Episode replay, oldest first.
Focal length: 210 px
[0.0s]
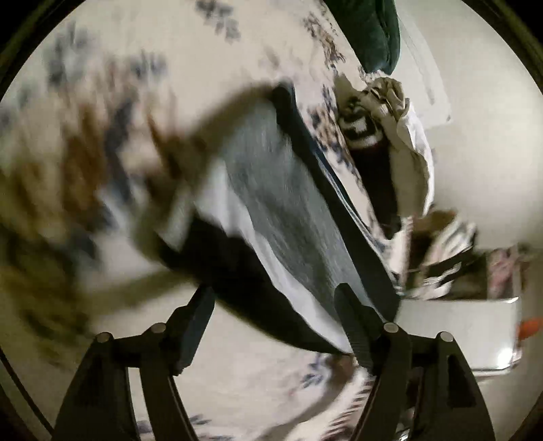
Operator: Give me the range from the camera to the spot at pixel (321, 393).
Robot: about 10 in
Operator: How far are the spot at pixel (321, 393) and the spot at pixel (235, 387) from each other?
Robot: about 8 in
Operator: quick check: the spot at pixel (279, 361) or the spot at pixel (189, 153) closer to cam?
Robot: the spot at pixel (189, 153)
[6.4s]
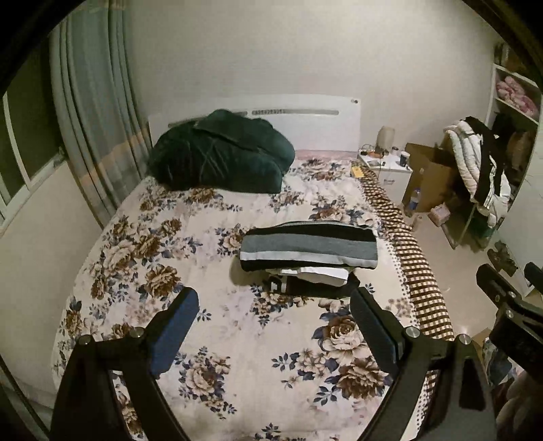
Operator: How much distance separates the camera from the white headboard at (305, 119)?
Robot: about 55 in
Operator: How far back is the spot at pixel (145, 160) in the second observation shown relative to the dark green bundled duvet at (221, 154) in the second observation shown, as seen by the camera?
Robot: about 16 in
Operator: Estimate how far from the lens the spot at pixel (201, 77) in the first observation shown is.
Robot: about 5 in
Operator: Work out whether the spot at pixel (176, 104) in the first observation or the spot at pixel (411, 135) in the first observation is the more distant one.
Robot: the spot at pixel (411, 135) in the first observation
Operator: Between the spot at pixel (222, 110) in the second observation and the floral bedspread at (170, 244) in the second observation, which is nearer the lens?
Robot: the floral bedspread at (170, 244) in the second observation
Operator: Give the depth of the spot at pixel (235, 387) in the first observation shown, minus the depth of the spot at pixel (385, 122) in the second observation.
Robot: -50 in
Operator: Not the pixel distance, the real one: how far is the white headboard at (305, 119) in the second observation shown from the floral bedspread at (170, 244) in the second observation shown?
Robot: about 50 in
